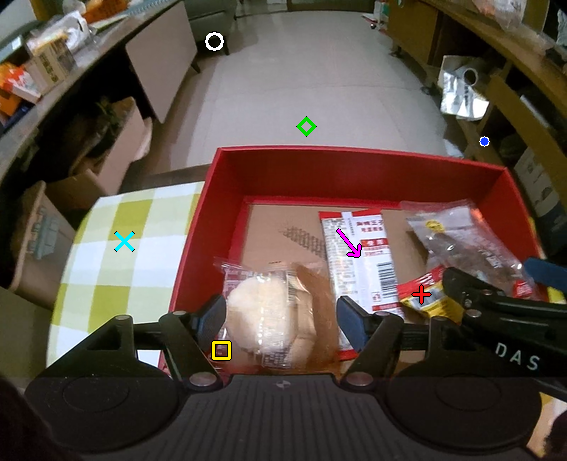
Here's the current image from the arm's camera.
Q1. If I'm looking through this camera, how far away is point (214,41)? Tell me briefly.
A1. Approximately 1.080 meters.

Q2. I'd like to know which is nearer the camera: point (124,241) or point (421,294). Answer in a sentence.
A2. Point (421,294) sits closer.

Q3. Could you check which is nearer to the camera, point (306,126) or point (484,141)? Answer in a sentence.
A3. It looks like point (484,141) is nearer.

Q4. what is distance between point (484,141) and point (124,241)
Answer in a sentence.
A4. It comes to 0.757 meters.

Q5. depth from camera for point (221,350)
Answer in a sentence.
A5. It's 0.158 meters away.

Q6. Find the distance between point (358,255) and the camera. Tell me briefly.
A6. Around 0.217 meters.

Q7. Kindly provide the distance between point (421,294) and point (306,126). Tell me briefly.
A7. ~0.668 meters

